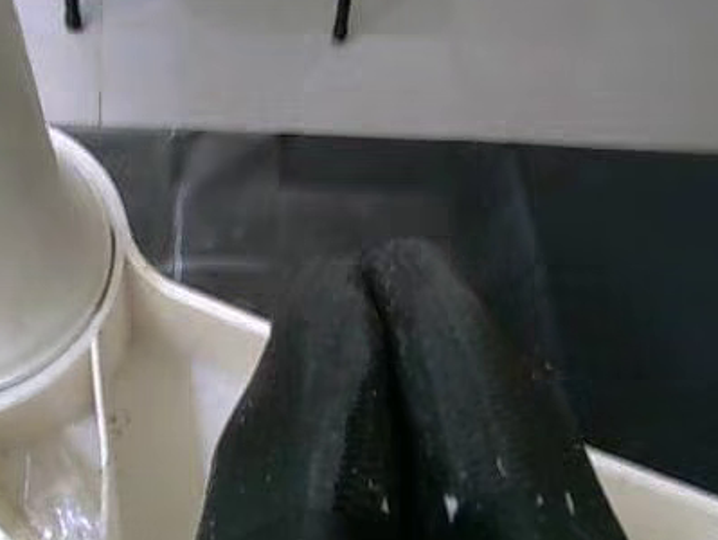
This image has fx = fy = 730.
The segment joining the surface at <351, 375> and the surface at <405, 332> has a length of 1.2 cm.
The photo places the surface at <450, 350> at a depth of 7.4 cm.
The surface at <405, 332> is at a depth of 7.7 cm.
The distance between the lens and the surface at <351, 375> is 6.7 cm.
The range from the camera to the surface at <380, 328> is 7.8 cm.
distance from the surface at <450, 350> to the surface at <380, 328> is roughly 0.8 cm
